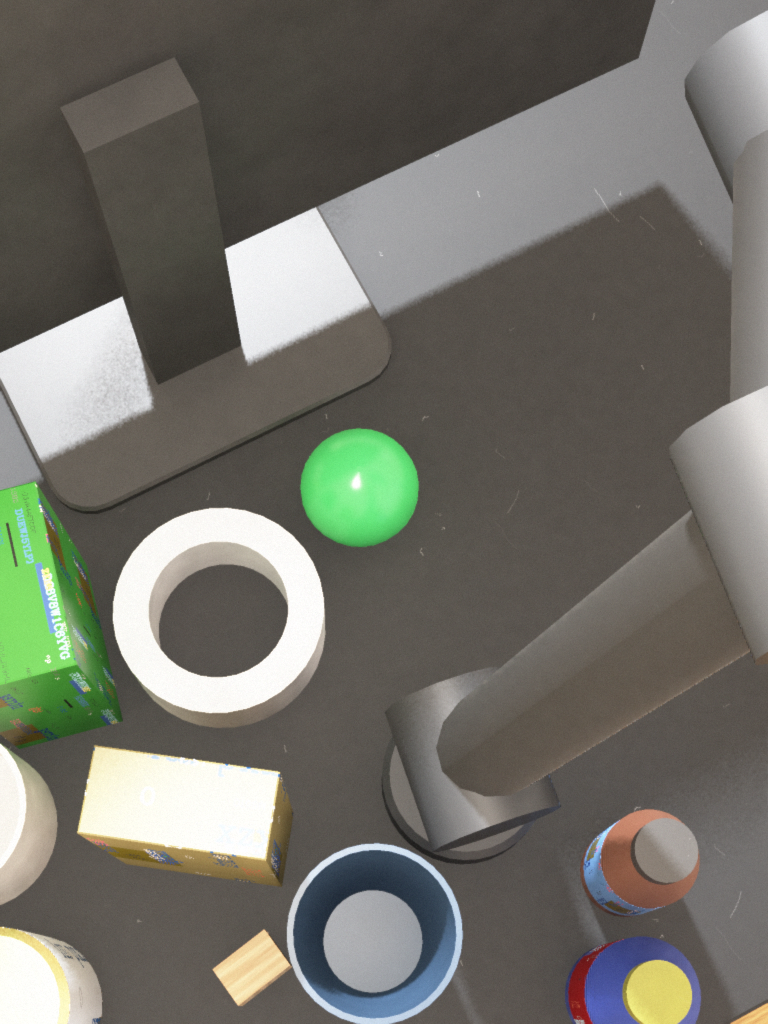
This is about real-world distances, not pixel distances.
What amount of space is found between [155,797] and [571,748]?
0.19 metres

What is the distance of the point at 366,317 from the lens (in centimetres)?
96.8

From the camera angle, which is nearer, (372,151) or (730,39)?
(730,39)

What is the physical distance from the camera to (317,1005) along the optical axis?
0.86 meters

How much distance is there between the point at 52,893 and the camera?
876 millimetres

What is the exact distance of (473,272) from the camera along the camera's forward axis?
0.99 meters

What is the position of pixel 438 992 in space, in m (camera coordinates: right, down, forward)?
(0.026, 0.229, 0.768)

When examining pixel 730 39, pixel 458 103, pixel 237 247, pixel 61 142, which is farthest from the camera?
pixel 237 247

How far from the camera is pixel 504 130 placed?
3.339 feet

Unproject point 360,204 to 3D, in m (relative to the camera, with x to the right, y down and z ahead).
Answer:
(-0.015, -0.191, 1.001)

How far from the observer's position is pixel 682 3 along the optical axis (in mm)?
1047

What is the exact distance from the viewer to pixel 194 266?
84.0cm

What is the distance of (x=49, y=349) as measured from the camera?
3.144 feet

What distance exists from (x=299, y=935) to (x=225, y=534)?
0.22 m

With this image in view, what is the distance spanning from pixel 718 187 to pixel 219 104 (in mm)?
377

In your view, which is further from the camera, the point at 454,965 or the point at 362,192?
the point at 362,192

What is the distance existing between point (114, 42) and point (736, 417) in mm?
336
